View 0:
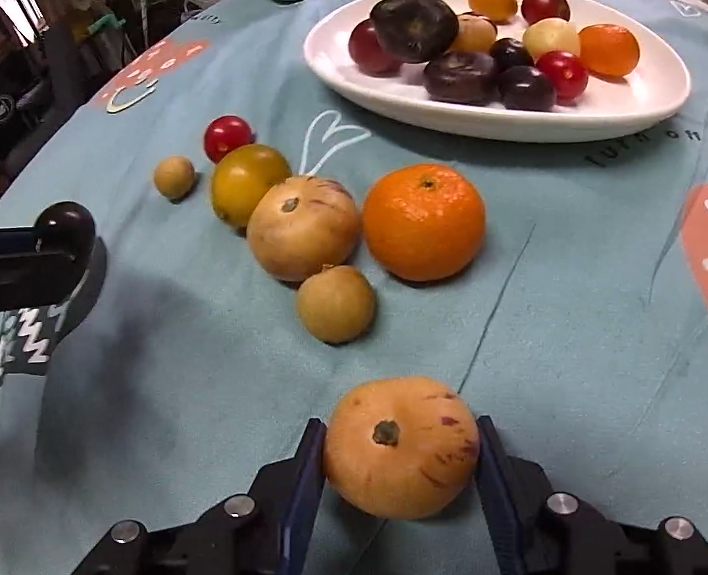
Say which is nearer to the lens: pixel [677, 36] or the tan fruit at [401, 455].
The tan fruit at [401, 455] is the nearer one.
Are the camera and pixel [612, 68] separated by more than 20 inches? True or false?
False.
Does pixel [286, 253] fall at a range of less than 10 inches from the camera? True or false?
True.
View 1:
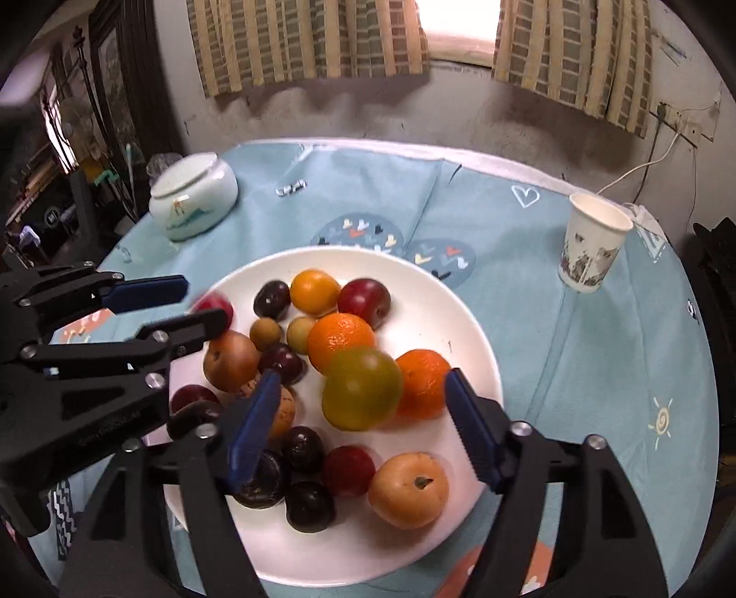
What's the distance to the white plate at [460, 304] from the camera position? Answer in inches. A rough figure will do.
The white plate at [460, 304] sits about 8 inches away.
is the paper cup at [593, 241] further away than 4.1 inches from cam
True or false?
True.
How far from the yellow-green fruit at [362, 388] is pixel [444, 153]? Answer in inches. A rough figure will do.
Best guess: 15 inches.
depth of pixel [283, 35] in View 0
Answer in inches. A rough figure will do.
Approximately 12 inches.
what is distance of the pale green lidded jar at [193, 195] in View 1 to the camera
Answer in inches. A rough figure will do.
Somewhere near 11 inches.
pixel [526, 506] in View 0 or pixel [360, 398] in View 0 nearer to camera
Pixel [526, 506] in View 0 is the nearer one.
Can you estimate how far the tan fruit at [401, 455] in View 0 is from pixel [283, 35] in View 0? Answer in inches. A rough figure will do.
Somewhere around 14 inches.
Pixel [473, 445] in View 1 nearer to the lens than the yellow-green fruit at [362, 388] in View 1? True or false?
True.
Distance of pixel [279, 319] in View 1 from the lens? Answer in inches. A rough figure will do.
9 inches, roughly.
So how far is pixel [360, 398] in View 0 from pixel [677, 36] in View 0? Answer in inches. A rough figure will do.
17 inches
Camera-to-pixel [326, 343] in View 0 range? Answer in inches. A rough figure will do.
The depth is 6 inches.
